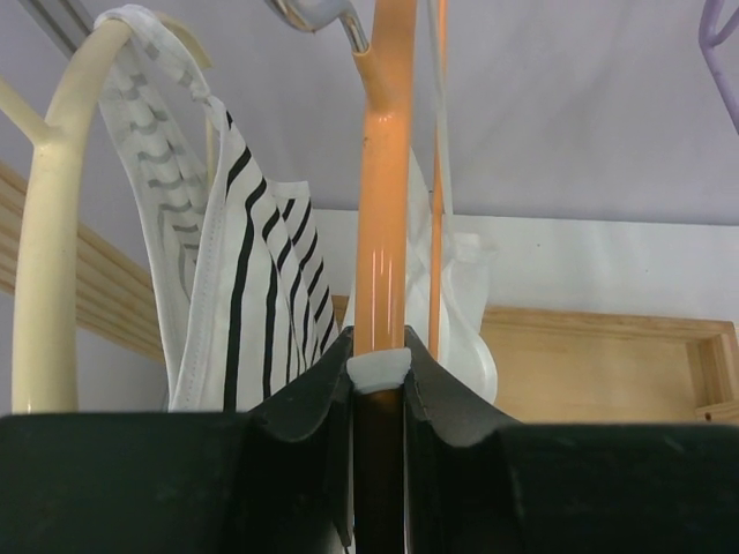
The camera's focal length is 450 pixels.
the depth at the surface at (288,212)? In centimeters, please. around 32.0 centimeters
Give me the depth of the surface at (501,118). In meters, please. around 0.494 meters
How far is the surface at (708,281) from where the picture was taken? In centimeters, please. around 59.2 centimeters
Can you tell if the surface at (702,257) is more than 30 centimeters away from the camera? yes
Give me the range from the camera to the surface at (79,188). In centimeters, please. around 11.8 centimeters
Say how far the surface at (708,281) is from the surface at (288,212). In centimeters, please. around 57.5 centimeters
